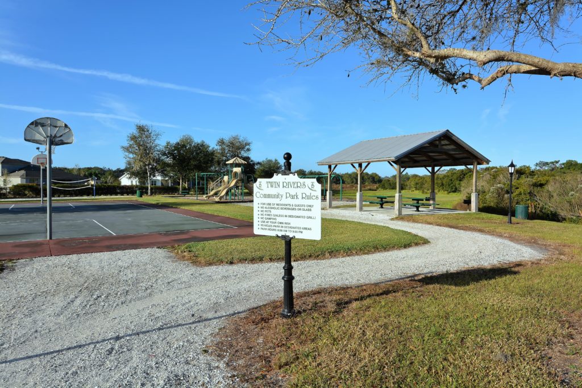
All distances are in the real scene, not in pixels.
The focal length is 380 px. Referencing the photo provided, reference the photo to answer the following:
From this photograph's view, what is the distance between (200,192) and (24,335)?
47544mm

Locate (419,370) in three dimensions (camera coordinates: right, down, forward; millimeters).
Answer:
(1107, 1520, 3240)

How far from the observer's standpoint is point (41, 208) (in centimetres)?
2452

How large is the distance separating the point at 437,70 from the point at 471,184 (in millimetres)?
27844

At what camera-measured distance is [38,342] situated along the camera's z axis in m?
4.05

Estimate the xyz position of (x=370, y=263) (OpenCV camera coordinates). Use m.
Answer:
(1.71, 1.48, 8.05)

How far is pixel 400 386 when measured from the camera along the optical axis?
9.90ft

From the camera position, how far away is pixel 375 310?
15.6ft

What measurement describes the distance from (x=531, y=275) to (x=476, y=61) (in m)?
4.07

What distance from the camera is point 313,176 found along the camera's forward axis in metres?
37.5

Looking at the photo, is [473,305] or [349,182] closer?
[473,305]

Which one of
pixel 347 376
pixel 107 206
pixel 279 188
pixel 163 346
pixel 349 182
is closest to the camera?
pixel 347 376

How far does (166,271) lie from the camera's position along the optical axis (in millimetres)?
7262

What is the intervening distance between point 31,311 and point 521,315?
20.5ft

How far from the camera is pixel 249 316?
476 centimetres

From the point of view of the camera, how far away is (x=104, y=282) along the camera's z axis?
6.48m

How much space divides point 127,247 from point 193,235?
2.53m

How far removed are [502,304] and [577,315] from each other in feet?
2.66

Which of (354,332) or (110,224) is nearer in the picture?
(354,332)

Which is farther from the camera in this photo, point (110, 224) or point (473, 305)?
point (110, 224)

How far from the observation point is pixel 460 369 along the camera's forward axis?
3250mm

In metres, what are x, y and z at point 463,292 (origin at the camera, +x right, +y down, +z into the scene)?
(2.56, 1.46, 5.58)

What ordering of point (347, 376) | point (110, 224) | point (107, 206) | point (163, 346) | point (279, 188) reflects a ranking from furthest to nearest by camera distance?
point (107, 206)
point (110, 224)
point (279, 188)
point (163, 346)
point (347, 376)
